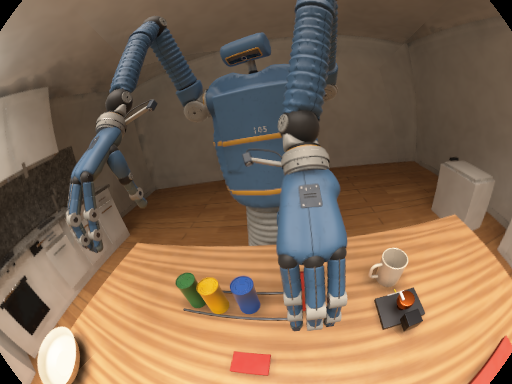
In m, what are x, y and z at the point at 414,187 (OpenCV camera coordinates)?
(2.523, -0.072, 2.127)

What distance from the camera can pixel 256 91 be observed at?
0.63 metres

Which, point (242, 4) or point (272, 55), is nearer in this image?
point (242, 4)

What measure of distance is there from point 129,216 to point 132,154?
1.48 metres

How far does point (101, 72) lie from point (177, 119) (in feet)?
6.40

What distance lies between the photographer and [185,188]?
3.91 metres

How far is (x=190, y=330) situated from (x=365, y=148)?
391.6 cm

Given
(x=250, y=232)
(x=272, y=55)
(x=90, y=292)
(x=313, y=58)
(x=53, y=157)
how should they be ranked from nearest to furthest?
(x=313, y=58) → (x=250, y=232) → (x=90, y=292) → (x=53, y=157) → (x=272, y=55)

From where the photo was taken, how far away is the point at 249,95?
63.9cm

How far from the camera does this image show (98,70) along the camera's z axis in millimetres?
1592

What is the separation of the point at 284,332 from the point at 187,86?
0.94 metres

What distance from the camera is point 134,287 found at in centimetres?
54.8

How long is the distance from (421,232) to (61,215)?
119.68 inches

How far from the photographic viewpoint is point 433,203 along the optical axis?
60.07 inches

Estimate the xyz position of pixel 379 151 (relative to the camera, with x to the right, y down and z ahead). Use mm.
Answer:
(2593, -850, 3152)

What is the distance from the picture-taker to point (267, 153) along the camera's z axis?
719 millimetres

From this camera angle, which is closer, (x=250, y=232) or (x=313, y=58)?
(x=313, y=58)

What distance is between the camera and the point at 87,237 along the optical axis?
9.81 inches

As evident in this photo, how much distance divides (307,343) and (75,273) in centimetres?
258.2

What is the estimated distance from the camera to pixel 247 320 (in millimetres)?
415

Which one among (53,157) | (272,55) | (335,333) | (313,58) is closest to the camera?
(313,58)

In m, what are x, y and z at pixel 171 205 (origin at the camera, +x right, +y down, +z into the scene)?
(-1.592, 0.254, 3.176)

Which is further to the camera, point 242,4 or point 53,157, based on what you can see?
point 53,157
